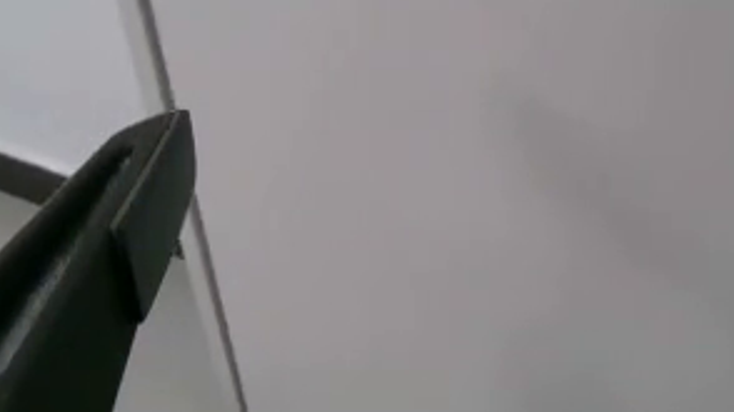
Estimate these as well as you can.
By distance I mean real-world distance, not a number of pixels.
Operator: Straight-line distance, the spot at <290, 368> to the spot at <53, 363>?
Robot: Approximately 38.1 cm
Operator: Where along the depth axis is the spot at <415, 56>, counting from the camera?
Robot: Approximately 27.3 cm
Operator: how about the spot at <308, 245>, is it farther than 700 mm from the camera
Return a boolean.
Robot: False
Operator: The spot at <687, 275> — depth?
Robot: Approximately 29.3 cm
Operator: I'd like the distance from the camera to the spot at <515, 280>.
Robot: Approximately 33.4 cm
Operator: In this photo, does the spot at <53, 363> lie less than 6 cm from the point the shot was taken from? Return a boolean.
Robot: False
